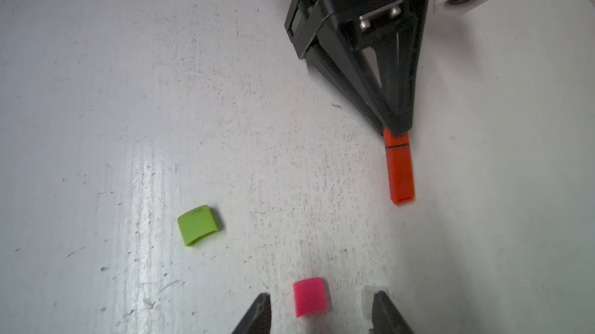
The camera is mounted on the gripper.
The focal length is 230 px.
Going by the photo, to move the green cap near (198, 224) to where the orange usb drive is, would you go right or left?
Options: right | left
right

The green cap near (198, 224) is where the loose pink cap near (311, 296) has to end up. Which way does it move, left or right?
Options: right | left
left

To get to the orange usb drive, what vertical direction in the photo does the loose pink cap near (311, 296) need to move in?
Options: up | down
up

